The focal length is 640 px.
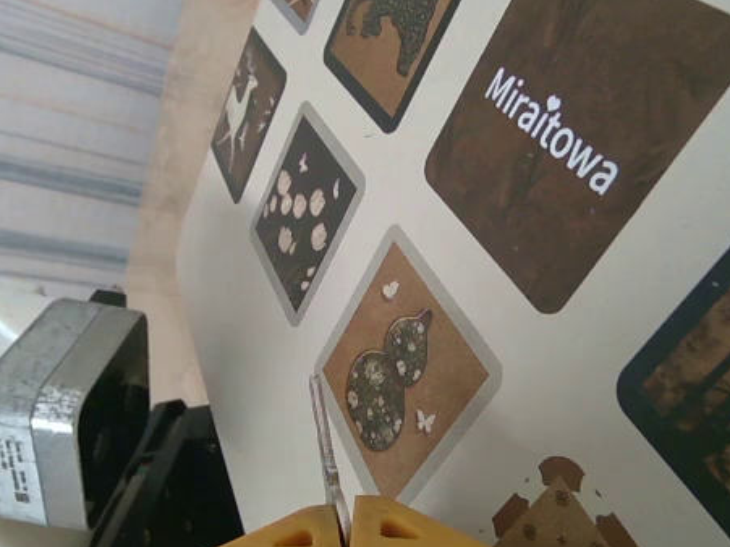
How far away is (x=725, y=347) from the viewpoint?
6.4 cm

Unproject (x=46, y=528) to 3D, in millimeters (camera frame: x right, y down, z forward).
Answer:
(-79, 63, 152)

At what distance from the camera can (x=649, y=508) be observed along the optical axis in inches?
2.67

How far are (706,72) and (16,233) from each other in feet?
2.216

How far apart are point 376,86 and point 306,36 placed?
0.036 m

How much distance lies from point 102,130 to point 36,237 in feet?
0.418

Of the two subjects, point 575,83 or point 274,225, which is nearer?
point 575,83

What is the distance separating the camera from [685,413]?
0.066 meters

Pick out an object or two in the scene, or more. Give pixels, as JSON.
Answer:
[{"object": "key", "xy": [326, 445]}]

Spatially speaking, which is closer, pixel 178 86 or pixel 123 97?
pixel 178 86

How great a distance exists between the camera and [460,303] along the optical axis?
0.313 feet

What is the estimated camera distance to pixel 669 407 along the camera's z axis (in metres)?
0.068

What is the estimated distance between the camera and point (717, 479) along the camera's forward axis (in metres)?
0.063

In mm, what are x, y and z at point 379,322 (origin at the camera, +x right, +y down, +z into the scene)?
(2, 9, 112)

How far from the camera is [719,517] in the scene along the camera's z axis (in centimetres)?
6.2

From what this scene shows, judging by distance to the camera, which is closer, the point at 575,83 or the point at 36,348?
the point at 575,83

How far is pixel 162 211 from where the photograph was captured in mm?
539

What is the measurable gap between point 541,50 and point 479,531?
67mm
